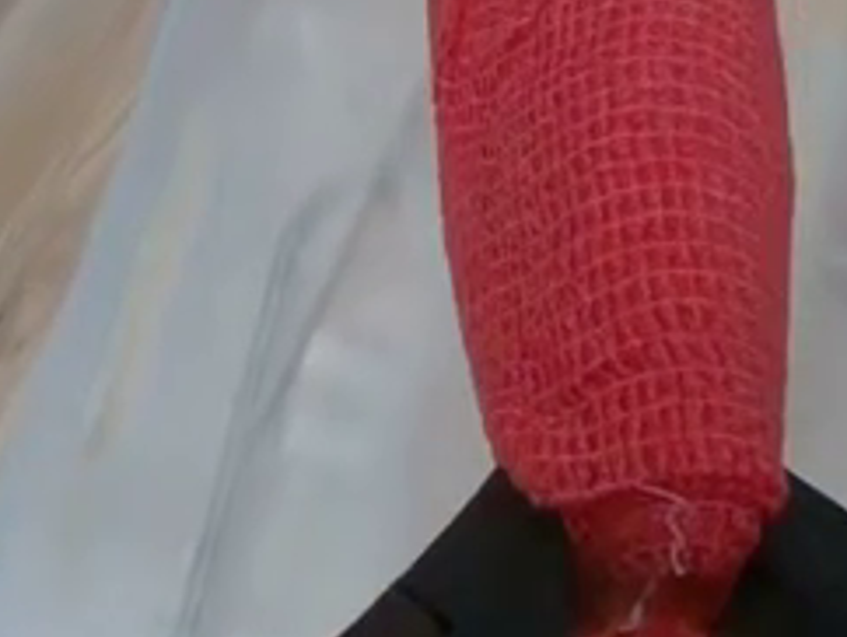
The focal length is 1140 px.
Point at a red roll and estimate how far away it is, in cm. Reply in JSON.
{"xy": [600, 5], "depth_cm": 10.6}
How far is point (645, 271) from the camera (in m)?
0.095
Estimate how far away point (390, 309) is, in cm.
22.9
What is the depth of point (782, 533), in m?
0.084
